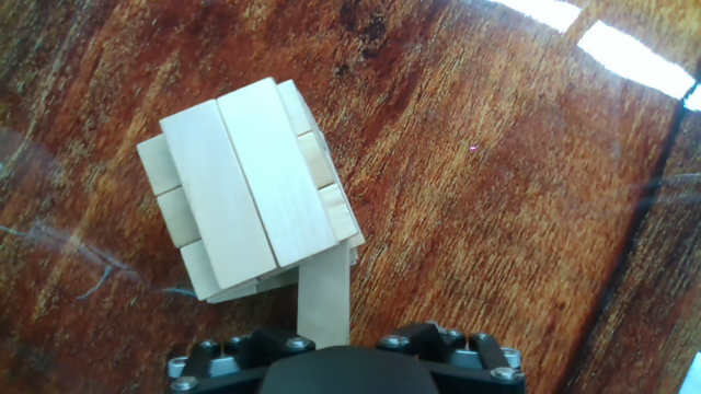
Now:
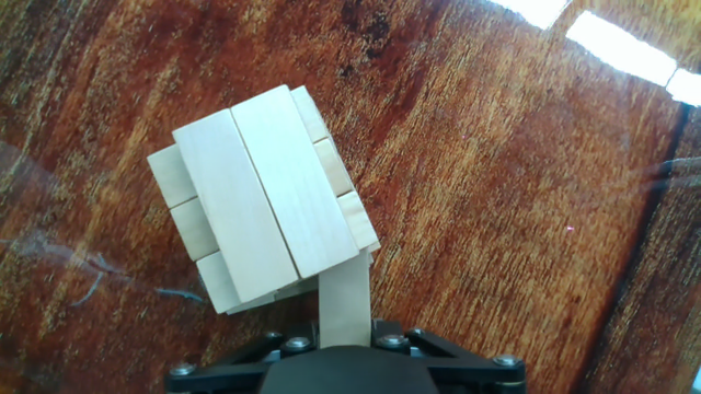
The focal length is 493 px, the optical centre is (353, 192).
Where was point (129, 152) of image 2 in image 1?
[127, 142]
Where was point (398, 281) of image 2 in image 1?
[383, 280]
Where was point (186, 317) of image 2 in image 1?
[174, 307]
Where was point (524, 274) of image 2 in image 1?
[508, 277]
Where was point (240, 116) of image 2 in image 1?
[225, 107]
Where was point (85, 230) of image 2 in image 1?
[82, 217]
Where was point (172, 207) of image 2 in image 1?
[158, 194]
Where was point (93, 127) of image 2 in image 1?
[94, 117]
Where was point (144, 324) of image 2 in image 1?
[133, 312]
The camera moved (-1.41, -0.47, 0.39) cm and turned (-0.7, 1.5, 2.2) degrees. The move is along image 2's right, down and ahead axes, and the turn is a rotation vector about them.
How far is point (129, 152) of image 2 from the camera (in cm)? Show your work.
Match in image 1: (127, 142)
Lens distortion: small
Corrected for the turn = (127, 142) rotated by (0.7, -1.5, -2.2) degrees = (109, 144)
Shift in x = 109 - 129 = -20 px
Pixels from centre = 109 - 353 = -244 px
Depth = (focal length * move right - pixels from centre * move ahead) / shift = (493 * (-1.41) - (-244) * 0.39) / (-20) = (-695.13 - (-95.16)) / (-20) = -599.97 / (-20) = 30.0 cm
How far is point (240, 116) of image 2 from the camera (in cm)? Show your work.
Match in image 1: (225, 107)
Lens distortion: small
Corrected for the turn = (225, 107) rotated by (0.7, -1.5, -2.2) degrees = (208, 105)
Shift in x = 208 - 240 = -32 px
Pixels from centre = 208 - 353 = -145 px
Depth = (focal length * move right - pixels from centre * move ahead) / shift = (493 * (-1.41) - (-145) * 0.39) / (-32) = (-695.13 - (-56.55)) / (-32) = -638.58 / (-32) = 20.0 cm
